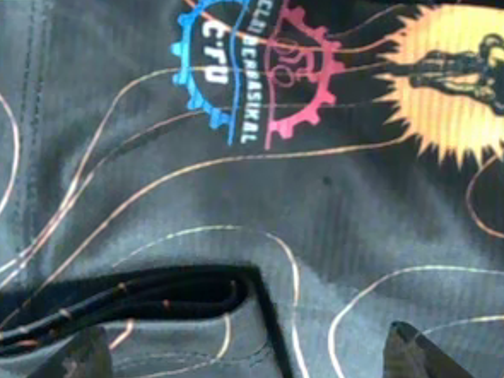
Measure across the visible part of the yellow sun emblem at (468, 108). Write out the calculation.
Physical size ≈ 3.3 cm
Endpoints: (459, 164), (485, 9)
Size in pixels = sqrt((485 - 459)^2 + (164 - 9)^2) = 157 px
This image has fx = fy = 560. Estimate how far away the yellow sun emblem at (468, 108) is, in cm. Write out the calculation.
Depth = focal length * physical size / size in pixels = 560 * 3.3 / 157 = 11.8 cm
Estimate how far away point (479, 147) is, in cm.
12.0
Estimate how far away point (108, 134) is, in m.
0.135
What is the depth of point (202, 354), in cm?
14.2
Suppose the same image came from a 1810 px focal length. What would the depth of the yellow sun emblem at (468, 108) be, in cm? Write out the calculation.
Depth = focal length * physical size / size in pixels = 1810 * 3.3 / 157 = 38.0 cm
